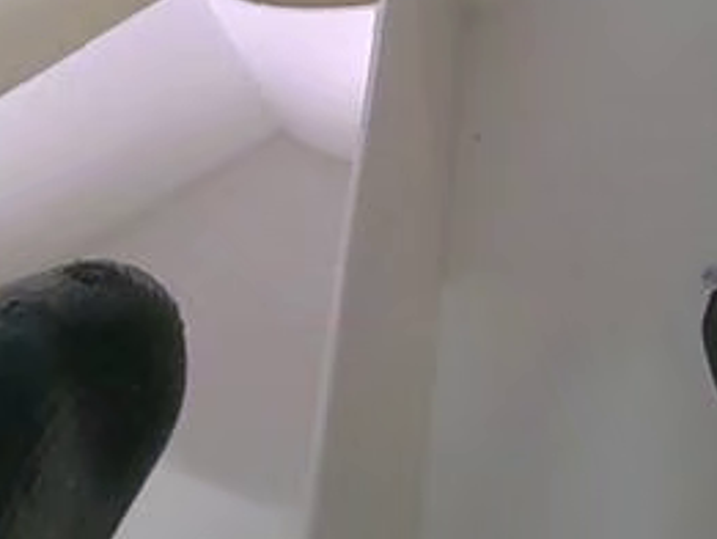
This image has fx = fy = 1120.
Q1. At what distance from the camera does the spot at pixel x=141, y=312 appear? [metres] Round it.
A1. 0.09 m.

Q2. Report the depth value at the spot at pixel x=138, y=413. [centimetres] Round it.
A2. 9 cm.

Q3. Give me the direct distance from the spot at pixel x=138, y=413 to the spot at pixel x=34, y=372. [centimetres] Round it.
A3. 2 cm.

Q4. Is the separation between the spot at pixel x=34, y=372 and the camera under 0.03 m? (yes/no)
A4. No.

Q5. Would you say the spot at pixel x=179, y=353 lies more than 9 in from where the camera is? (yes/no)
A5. No.

